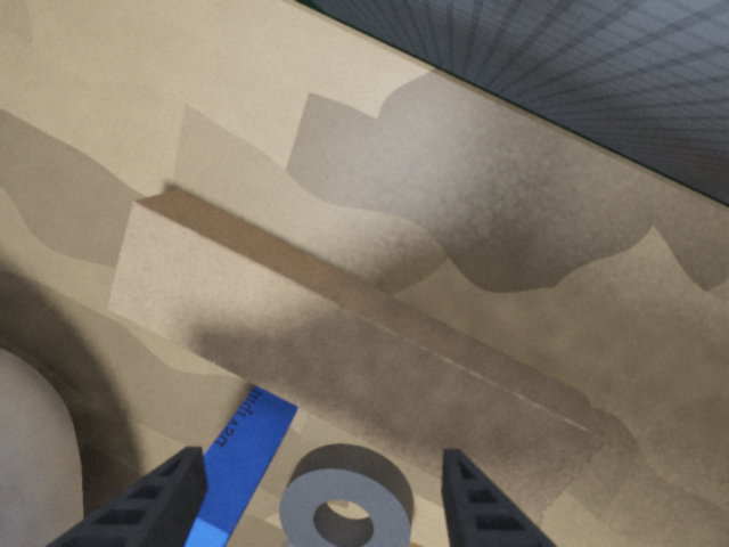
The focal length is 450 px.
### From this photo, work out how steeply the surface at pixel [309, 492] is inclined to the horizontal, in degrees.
0

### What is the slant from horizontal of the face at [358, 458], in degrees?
90

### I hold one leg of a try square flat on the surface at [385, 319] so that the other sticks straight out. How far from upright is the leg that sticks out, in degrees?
90

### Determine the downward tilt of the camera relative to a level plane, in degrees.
69

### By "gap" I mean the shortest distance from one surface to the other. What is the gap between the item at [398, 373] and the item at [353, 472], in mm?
30

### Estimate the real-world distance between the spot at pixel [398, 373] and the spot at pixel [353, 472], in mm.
71

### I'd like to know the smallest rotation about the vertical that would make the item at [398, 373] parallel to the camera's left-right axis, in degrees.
24

